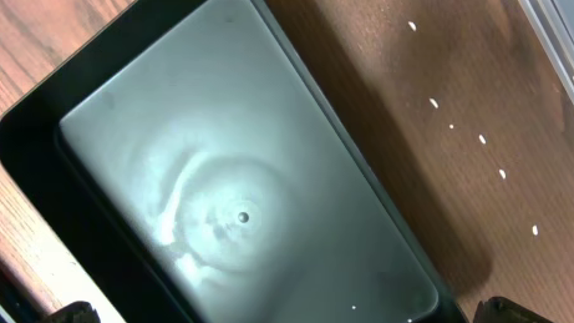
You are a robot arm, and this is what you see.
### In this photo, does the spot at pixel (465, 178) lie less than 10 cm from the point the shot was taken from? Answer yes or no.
no

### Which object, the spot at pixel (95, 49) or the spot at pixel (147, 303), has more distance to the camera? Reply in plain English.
The more distant is the spot at pixel (147, 303).

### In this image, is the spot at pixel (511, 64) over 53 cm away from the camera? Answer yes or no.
no

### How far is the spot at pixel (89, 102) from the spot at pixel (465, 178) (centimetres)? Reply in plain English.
Somewhere around 24.9 cm.

